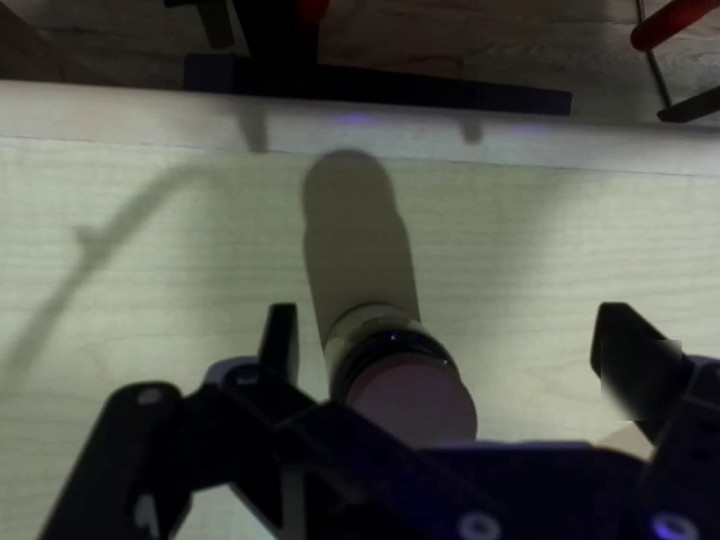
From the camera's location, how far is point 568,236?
0.260m

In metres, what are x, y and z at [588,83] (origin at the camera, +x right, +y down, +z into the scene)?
(0.419, -0.343, 1.027)

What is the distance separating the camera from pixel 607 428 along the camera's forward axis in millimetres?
271

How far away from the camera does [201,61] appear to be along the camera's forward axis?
0.900 meters

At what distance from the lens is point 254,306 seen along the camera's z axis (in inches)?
9.76

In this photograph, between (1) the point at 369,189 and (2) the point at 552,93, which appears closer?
(1) the point at 369,189

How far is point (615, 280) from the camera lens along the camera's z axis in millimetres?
264

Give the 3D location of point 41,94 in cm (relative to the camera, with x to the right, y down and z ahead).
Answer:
(-13.7, -7.5, 23.3)

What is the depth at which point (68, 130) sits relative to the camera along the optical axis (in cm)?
23.4

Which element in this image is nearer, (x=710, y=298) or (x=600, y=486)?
(x=600, y=486)

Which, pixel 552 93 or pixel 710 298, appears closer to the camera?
pixel 710 298

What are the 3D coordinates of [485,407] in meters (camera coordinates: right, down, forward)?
(0.060, 0.066, 0.263)

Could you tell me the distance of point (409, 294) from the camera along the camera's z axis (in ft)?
0.835

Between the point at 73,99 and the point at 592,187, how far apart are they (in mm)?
235

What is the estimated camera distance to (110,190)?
237 mm

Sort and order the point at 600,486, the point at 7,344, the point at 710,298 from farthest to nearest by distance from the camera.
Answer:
the point at 710,298
the point at 7,344
the point at 600,486

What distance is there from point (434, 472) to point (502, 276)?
0.620 ft

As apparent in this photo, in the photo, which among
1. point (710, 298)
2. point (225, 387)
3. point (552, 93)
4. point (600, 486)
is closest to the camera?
point (600, 486)

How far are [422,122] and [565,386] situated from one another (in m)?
0.142

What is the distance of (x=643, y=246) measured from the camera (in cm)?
26.4

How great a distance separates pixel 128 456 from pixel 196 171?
17.1 centimetres

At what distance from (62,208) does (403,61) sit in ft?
2.821

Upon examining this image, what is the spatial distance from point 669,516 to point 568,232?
0.202 m
